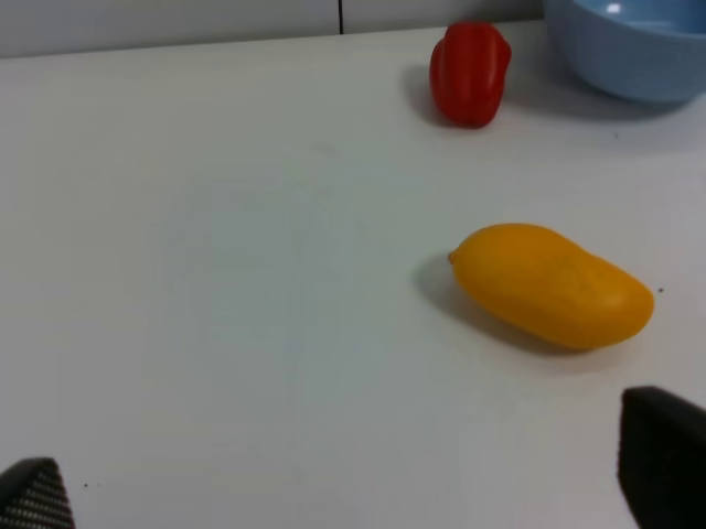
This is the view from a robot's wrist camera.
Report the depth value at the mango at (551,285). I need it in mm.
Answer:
The depth is 370 mm.
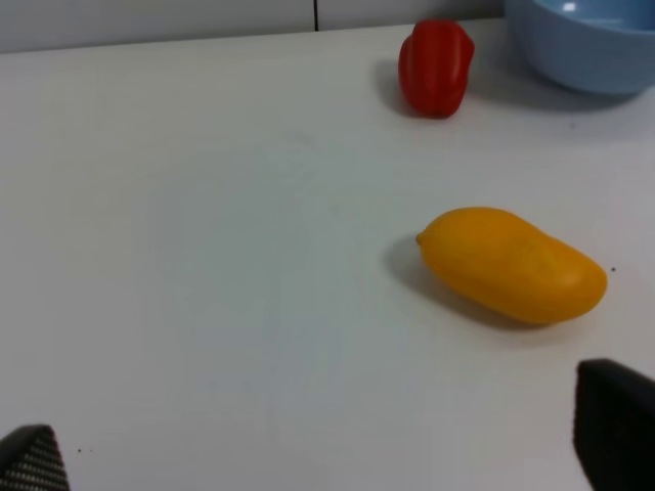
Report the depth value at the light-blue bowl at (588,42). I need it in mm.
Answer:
The depth is 498 mm.
